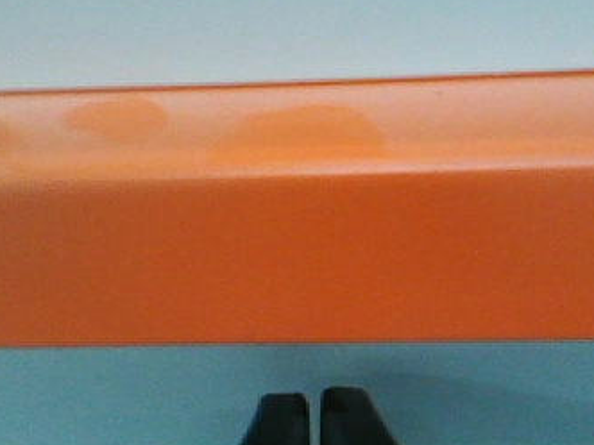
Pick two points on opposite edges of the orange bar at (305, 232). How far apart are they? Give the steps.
Real size: about 2.9 cm
Endpoints: (304, 84), (307, 340)
Size in pixels = sqrt((307 - 304)^2 + (340 - 84)^2) = 256 px
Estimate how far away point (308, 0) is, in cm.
10.0
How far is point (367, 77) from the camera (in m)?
0.104
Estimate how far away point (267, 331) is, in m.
0.095
